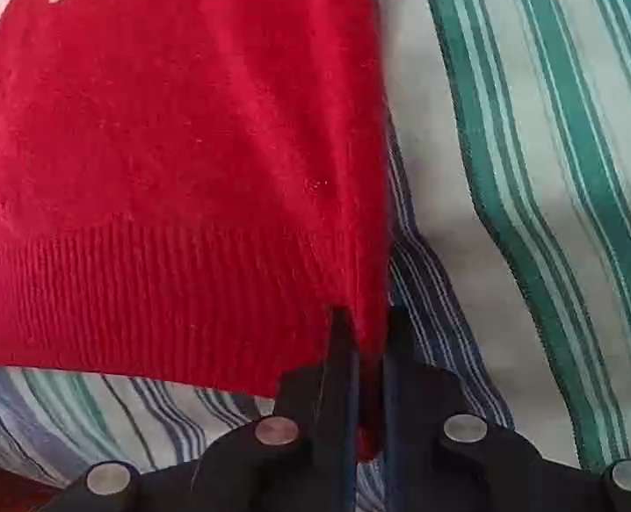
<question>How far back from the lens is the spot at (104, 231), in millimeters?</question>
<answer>Roughly 164 mm from the viewpoint.</answer>
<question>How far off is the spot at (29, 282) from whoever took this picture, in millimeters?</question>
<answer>Approximately 187 mm.</answer>
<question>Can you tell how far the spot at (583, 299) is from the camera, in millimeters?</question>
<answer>It's 101 mm away.</answer>
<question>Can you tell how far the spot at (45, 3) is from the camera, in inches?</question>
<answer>8.1 in.</answer>
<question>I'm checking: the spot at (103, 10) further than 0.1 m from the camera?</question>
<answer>Yes</answer>
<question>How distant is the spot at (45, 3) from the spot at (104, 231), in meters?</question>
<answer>That's roughly 0.127 m.</answer>
